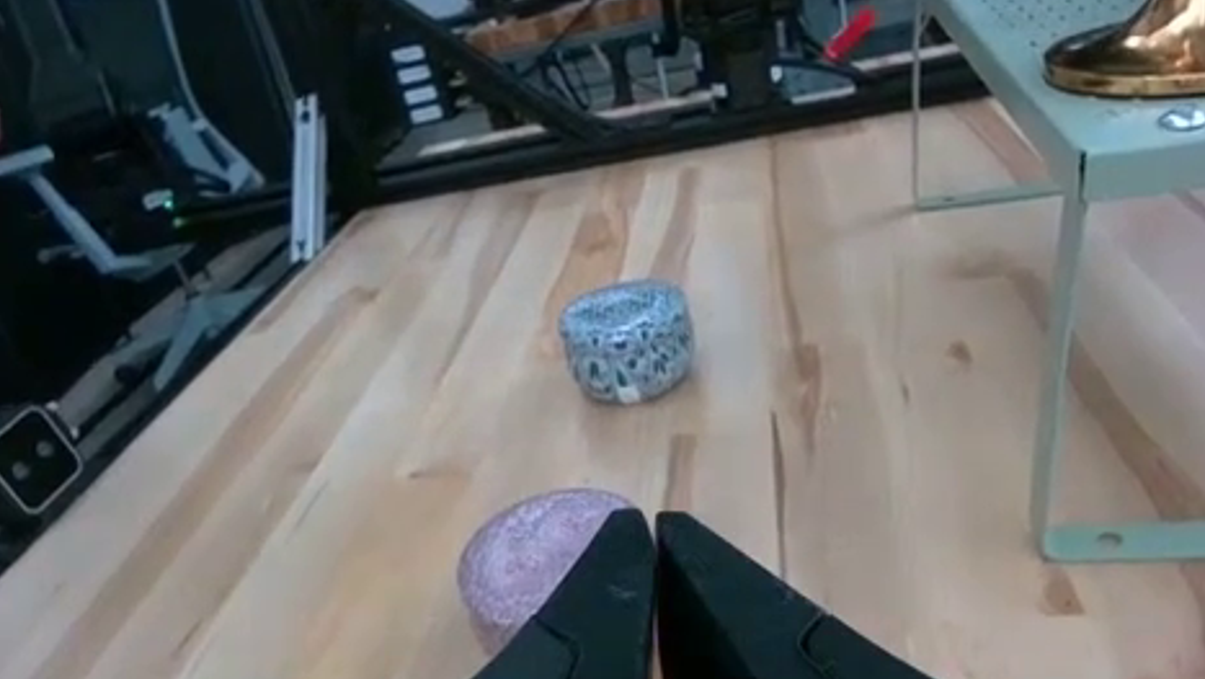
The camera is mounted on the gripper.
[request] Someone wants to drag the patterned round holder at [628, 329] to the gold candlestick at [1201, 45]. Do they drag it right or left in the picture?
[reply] right
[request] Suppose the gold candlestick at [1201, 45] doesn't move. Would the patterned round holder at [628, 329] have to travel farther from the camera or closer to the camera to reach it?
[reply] closer
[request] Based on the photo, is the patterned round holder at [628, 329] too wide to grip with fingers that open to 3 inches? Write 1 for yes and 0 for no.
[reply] 0
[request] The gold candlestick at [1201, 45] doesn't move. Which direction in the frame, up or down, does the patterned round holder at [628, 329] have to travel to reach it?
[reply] up
